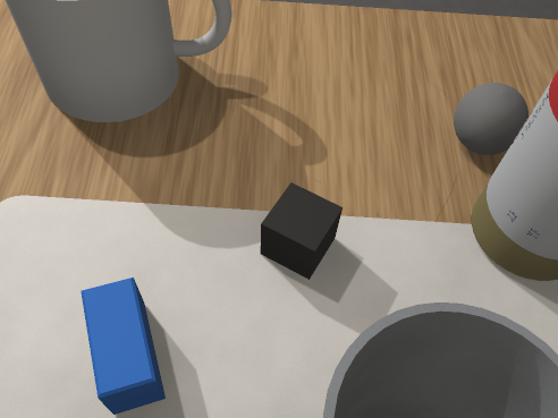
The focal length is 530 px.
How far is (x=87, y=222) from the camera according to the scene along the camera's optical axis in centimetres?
29.2

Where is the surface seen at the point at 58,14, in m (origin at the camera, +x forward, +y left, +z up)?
(0.272, 0.109, 0.096)

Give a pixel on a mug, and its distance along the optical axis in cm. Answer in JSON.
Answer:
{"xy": [104, 32], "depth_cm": 28.4}

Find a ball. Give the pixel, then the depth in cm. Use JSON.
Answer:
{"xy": [490, 118], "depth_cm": 30.1}

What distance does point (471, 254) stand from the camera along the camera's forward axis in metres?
0.291

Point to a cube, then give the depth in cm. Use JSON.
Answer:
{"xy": [299, 230], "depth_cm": 25.9}

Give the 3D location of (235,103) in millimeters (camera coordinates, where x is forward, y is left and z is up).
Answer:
(348, 28, 68)

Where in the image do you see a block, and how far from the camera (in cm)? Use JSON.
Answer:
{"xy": [121, 347], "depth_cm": 22.1}

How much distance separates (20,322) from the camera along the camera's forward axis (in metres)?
0.258

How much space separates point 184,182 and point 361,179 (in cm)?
10.5

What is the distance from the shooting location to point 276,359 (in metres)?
0.252

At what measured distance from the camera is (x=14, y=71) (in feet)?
1.165

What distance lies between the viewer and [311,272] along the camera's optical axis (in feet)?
0.893

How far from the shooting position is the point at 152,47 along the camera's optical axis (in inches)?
12.23

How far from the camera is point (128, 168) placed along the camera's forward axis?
315mm
